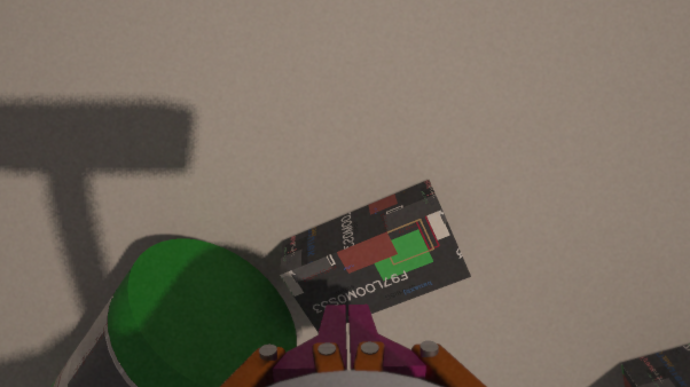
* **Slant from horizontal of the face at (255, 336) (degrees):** 90
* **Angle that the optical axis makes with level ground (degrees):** 61
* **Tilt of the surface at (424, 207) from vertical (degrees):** 0
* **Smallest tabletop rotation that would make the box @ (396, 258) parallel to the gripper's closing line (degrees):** 23
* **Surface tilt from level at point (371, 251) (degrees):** 0
